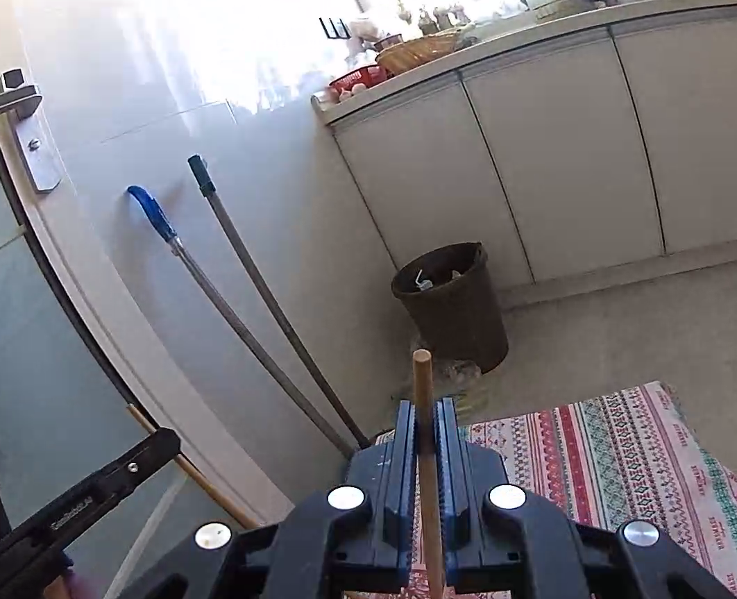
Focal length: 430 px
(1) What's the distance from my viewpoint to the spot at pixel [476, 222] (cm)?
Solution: It's roughly 116.2 centimetres from the lens.
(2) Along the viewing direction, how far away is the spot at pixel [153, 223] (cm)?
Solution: About 63.0 centimetres.
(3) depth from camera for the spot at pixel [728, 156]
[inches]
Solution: Close to 30.0 inches.
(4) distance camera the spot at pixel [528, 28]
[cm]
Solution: Looks like 82.2 centimetres.
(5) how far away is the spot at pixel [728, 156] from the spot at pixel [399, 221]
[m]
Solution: Roughly 0.962 metres.
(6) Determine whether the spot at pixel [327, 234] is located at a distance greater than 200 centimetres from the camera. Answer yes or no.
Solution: no
